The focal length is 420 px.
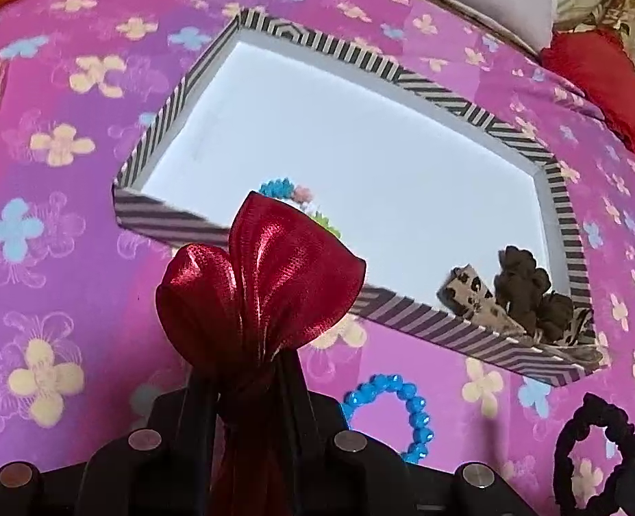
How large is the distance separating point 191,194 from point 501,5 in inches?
34.21

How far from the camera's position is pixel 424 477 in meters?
0.074

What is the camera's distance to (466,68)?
451 millimetres

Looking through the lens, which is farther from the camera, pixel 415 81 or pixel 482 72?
pixel 482 72

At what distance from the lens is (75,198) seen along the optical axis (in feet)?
0.709

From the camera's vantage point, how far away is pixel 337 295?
123 mm

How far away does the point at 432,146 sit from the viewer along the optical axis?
1.152ft

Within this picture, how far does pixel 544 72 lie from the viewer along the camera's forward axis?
588mm

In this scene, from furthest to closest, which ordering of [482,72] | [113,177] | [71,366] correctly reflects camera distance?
[482,72], [113,177], [71,366]

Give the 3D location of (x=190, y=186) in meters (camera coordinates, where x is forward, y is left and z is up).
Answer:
(0.245, 0.076, 0.044)

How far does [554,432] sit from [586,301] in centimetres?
9.8

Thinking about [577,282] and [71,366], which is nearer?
[71,366]

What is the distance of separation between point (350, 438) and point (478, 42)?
64.6cm

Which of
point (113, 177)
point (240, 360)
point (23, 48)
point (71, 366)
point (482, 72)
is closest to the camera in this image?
point (240, 360)

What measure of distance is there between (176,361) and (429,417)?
0.144 meters

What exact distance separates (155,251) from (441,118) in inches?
11.23

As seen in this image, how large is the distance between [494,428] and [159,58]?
1.160ft

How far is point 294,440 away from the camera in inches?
3.14

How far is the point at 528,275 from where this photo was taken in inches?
11.19

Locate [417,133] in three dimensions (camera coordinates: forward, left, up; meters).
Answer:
(0.353, -0.090, 0.107)

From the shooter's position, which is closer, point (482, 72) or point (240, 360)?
point (240, 360)

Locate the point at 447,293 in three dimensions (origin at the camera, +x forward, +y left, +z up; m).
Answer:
(0.265, -0.085, -0.022)

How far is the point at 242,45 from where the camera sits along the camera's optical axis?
0.338 meters
